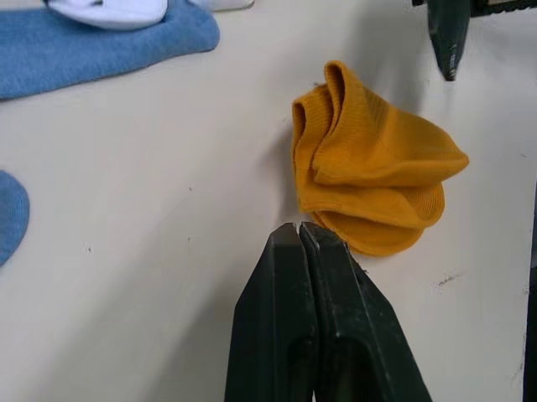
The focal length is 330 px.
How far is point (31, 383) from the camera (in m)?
0.12
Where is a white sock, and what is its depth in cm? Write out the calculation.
Pixel: (114, 14)
Endpoints: (64, 15), (164, 15)
Apparent size = 164 - 64 = 100 px
Actual size ≈ 6.1 cm
Distance = focal length · actual size / apparent size = 330 · 6.1 / 100 = 20.1 cm
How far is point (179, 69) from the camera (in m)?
0.22
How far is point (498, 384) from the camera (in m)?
0.15
